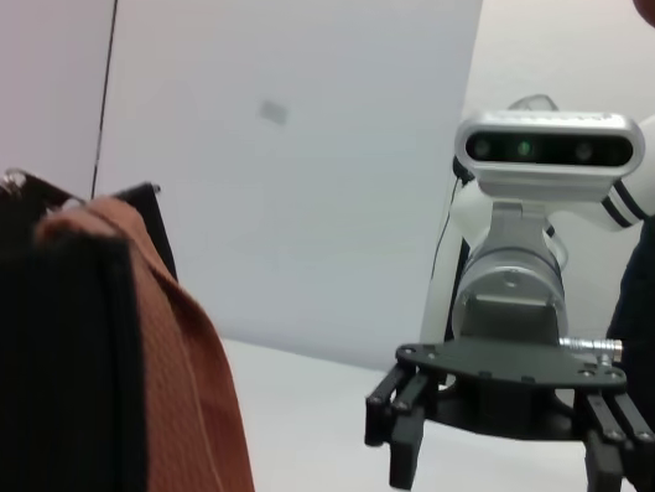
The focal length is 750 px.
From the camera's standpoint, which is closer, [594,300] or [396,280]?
[396,280]

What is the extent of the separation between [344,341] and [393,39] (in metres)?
0.332

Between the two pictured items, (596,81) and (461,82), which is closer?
(461,82)

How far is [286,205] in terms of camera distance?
2.757 feet

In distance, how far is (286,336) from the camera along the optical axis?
0.856 meters

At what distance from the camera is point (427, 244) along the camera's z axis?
0.824 metres

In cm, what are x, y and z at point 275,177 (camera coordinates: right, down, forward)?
(-5.8, -7.6, 83.8)

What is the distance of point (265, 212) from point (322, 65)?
172mm

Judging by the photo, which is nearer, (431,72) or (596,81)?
(431,72)

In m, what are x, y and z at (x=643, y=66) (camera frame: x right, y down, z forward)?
(0.732, -0.417, 1.776)

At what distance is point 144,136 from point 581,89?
4.150 feet

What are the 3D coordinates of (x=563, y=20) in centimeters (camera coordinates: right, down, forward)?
(54.8, -52.3, 177.7)

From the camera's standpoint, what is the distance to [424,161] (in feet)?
2.664

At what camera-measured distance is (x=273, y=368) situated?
809 mm

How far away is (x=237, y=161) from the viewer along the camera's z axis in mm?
841

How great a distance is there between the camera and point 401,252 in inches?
32.64

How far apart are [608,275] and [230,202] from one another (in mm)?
1353

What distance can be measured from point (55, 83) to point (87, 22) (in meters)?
0.078

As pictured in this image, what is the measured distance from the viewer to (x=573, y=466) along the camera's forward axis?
2.176 ft

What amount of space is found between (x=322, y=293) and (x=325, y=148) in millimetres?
162

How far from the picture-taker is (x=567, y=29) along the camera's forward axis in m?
1.779
